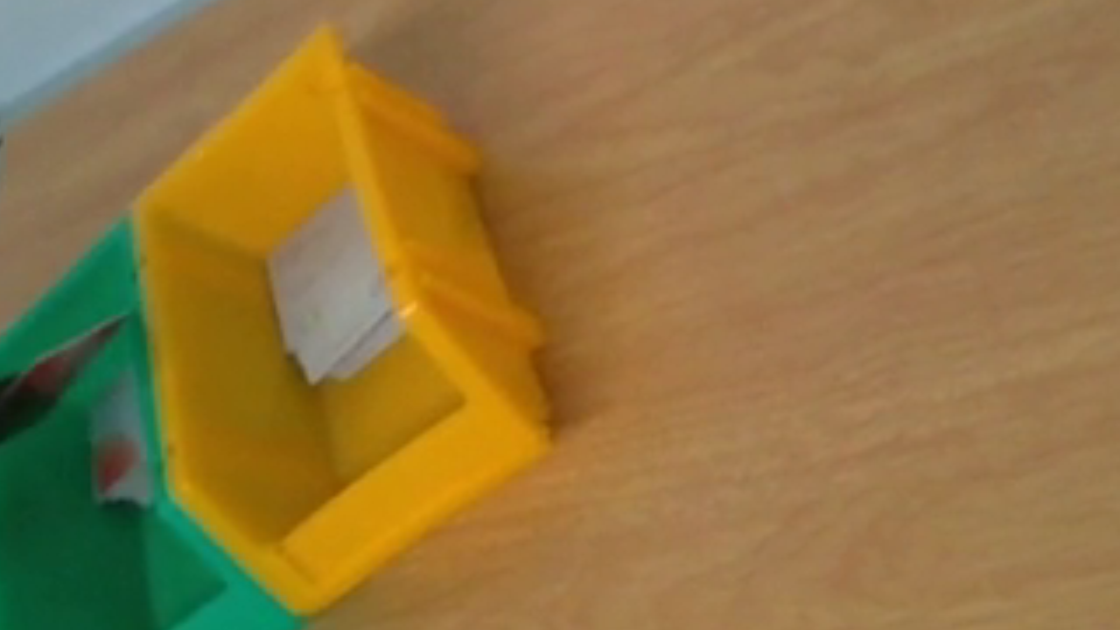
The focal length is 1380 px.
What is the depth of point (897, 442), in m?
0.40
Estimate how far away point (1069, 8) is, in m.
0.41
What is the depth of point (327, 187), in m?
0.56
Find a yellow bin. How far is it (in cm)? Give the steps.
Position in the image: (309, 477)
Edges: (169, 481), (474, 202)
Size in the image = √((474 - 169)² + (481 - 202)²) = 413 px
Actual size ≈ 14.8 cm
Depth = focal length × actual size / size in the image = 1380 × 14.8 / 413 = 49.5 cm
